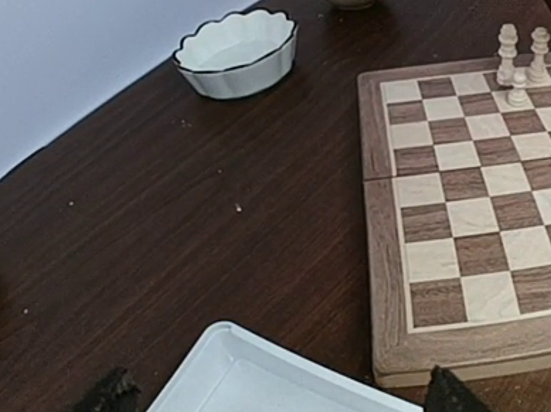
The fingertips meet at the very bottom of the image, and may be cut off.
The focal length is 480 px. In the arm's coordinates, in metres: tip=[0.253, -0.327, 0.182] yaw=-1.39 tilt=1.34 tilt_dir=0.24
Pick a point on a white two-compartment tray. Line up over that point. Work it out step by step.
White two-compartment tray: pixel (245, 408)
Going straight down, the gripper lands: below the image
Offset right in the image ≈ -0.060 m
Offset up in the image ≈ 0.063 m
Image right, in the arm's axes = (cos(yaw), sin(yaw)) = (cos(-1.39), sin(-1.39)) = (0.180, -0.984)
Image up, in the arm's axes = (-sin(yaw), cos(yaw)) = (0.984, 0.180)
Move = offset right × image right + offset up × image up = -0.060 × (0.180, -0.984) + 0.063 × (0.984, 0.180) = (0.051, 0.070) m
Target = tip + move = (0.253, -0.327) + (0.051, 0.070) = (0.304, -0.257) m
Length of the move = √(0.051² + 0.070²) = 0.087 m
Lined up already (within 0.02 m)? 0.087 ≥ 0.02, so no
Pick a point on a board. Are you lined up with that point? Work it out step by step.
Board: pixel (541, 235)
Going straight down, the gripper lands: below the image
Offset right in the image ≈ 0.133 m
Offset up in the image ≈ 0.134 m
Image right, in the arm's axes = (cos(yaw), sin(yaw)) = (cos(-1.39), sin(-1.39)) = (0.180, -0.984)
Image up, in the arm's axes = (-sin(yaw), cos(yaw)) = (0.984, 0.180)
Move = offset right × image right + offset up × image up = 0.133 × (0.180, -0.984) + 0.134 × (0.984, 0.180) = (0.156, -0.107) m
Target = tip + move = (0.253, -0.327) + (0.156, -0.107) = (0.409, -0.434) m
Length of the move = √(0.156² + (-0.107)²) = 0.189 m
Lined up (within 0.02 m)? 0.189 ≥ 0.02, so no
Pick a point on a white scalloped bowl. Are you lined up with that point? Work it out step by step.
White scalloped bowl: pixel (230, 71)
Going straight down, the gripper lands: below the image
Offset right in the image ≈ -0.079 m
Offset up in the image ≈ 0.371 m
Image right, in the arm's axes = (cos(yaw), sin(yaw)) = (cos(-1.39), sin(-1.39)) = (0.180, -0.984)
Image up, in the arm's axes = (-sin(yaw), cos(yaw)) = (0.984, 0.180)
Move = offset right × image right + offset up × image up = -0.079 × (0.180, -0.984) + 0.371 × (0.984, 0.180) = (0.351, 0.145) m
Target = tip + move = (0.253, -0.327) + (0.351, 0.145) = (0.604, -0.182) m
Length of the move = √(0.351² + 0.145²) = 0.380 m
Lined up (within 0.02 m)? 0.380 ≥ 0.02, so no
